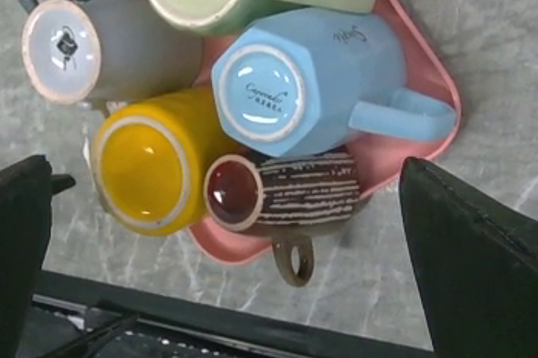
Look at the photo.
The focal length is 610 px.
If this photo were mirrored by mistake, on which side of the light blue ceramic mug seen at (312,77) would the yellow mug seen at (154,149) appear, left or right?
right
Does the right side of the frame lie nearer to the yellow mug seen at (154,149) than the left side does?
no
